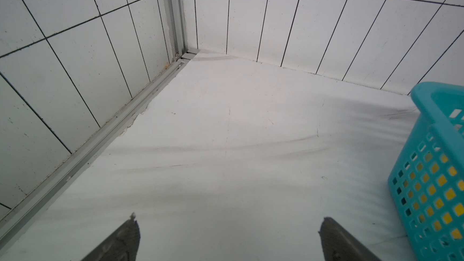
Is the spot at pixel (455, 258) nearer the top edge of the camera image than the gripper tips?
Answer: no
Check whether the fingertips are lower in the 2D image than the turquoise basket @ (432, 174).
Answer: yes
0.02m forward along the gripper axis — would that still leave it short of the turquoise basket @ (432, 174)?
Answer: yes
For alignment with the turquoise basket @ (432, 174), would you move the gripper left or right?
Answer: right
